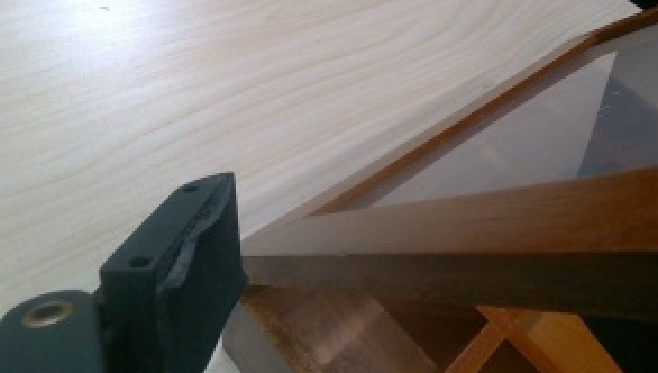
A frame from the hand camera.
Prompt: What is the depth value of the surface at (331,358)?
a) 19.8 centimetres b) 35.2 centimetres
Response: a

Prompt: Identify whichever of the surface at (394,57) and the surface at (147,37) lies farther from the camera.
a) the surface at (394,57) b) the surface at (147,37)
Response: a

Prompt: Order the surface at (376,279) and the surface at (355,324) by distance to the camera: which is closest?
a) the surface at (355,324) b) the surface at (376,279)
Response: b

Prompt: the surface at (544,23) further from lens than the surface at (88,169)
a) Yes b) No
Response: a

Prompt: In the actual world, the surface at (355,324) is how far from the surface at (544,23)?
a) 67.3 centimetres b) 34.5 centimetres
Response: b

